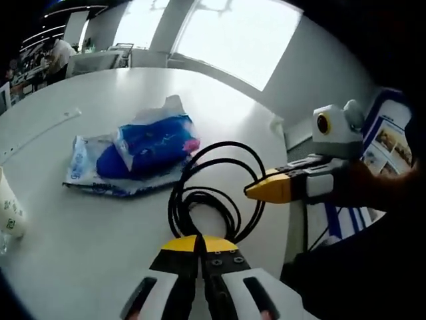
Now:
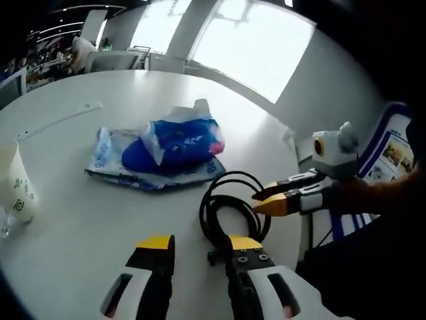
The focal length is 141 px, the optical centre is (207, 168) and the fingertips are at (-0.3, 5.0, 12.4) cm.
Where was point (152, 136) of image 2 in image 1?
[121, 142]
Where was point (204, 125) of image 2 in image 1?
[178, 122]
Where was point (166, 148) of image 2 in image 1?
[134, 153]
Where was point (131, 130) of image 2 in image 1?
[106, 135]
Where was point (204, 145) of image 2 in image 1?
[178, 143]
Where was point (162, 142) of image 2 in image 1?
[131, 147]
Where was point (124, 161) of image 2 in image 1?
[98, 169]
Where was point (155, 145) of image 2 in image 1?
[124, 151]
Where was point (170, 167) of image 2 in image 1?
[141, 171]
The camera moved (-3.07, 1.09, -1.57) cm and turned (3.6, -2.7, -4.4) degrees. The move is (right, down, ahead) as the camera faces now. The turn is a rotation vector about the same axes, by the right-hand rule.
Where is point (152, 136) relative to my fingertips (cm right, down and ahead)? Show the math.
Same point in image 1: (121, 142)
Lens distortion: too large to triangulate
Estimated depth ~ 20.3 cm
Right of the camera ~ -8.5 cm
Down from the camera ~ -5.0 cm
Offset = (right, down, depth) - fingertips = (-8.5, -5.0, 20.3) - (-0.3, 5.0, 12.4) = (-8.2, -10.0, 7.9) cm
Between the fingers? no
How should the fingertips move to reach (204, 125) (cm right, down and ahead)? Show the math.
Same point in image 1: (178, 122)
Lens distortion: too large to triangulate
Estimated depth ~ 23.8 cm
Right of the camera ~ -0.6 cm
Down from the camera ~ -7.6 cm
Offset = (right, down, depth) - fingertips = (-0.6, -7.6, 23.8) - (-0.3, 5.0, 12.4) = (-0.3, -12.6, 11.4) cm
Between the fingers? no
